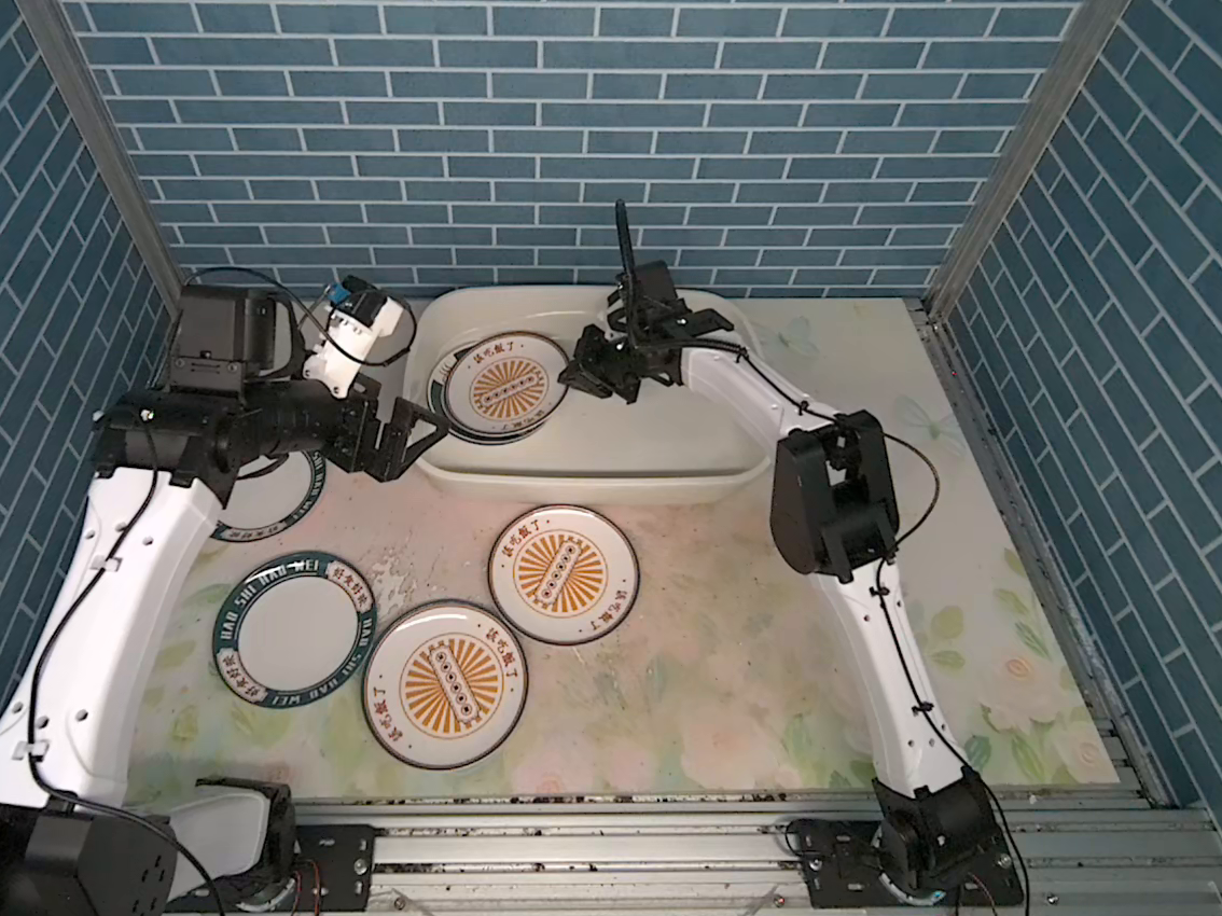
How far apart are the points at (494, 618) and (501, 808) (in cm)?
19.0
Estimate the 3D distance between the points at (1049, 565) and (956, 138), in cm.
56.9
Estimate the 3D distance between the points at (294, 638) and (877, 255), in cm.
98.0
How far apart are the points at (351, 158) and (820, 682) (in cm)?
86.8
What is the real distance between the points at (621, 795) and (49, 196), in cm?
93.4
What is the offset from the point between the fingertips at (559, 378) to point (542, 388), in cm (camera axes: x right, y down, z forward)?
-2.3, 1.3, 1.0
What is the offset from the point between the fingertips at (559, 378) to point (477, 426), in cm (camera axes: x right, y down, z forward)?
-10.9, 6.3, -2.1
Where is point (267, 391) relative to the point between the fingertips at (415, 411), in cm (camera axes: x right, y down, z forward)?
-9.2, -2.1, -13.0
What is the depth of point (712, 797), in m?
0.822
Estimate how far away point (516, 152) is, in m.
1.065
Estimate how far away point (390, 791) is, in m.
0.800
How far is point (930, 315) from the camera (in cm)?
126.7
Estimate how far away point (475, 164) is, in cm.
108.0
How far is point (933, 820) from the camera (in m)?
0.659
